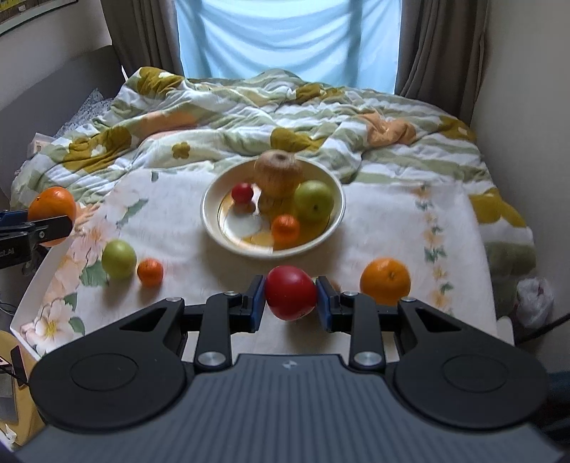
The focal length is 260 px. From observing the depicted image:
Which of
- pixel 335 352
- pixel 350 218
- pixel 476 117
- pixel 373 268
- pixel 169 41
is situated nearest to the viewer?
pixel 335 352

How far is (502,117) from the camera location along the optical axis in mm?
770

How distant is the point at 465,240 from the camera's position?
12.77 inches

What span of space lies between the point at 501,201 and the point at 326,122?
0.627 metres

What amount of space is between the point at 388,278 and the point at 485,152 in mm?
1109

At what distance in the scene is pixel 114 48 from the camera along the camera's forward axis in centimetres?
113.1

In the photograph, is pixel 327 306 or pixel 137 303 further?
pixel 137 303

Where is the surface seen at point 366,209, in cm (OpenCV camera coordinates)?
(11.5, -1.4, 37.9)

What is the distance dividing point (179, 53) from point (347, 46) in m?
0.963

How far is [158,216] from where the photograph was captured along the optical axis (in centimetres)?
38.1

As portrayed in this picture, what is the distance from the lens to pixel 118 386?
0.130 ft

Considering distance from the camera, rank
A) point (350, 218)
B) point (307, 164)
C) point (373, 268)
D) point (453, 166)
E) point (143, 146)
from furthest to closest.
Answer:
1. point (143, 146)
2. point (453, 166)
3. point (307, 164)
4. point (350, 218)
5. point (373, 268)

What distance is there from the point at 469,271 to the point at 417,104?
3.416 ft

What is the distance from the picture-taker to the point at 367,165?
765 mm

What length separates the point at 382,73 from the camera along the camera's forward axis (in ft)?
4.202

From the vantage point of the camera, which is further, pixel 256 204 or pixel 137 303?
pixel 256 204

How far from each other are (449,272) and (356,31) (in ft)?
4.488

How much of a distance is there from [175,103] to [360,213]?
864mm

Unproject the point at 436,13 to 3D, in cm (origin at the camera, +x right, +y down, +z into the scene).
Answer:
(68.5, -95.0, 79.9)

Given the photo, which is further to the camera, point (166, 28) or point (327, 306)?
point (166, 28)

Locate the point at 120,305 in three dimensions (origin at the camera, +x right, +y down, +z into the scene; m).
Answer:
(-0.216, 0.111, 0.278)

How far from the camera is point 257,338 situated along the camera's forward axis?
0.848 feet

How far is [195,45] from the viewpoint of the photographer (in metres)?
1.307
